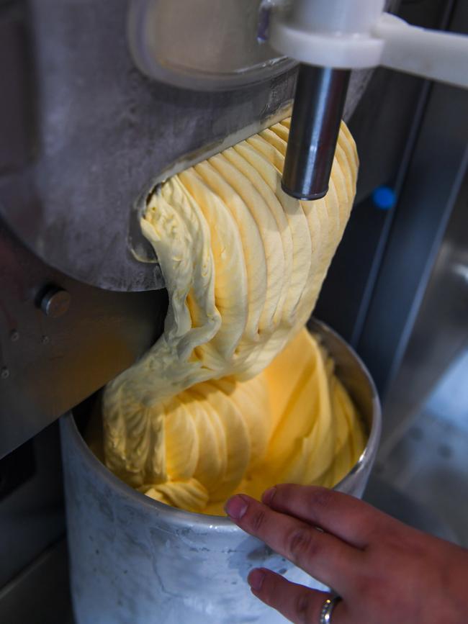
> Camera distance of the chrome metal tube? Give it in m. Return JSON.
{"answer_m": 0.578}
> Which has the larger depth value, pixel [427, 55] or pixel [189, 527]? Return JSON.
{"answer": "pixel [189, 527]"}
> What is the distance between the camera and pixel [201, 43]? Give it in m. Return JSON.
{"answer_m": 0.549}
> is pixel [8, 269] further away than 0.23 m from cam
Return JSON.
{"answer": true}
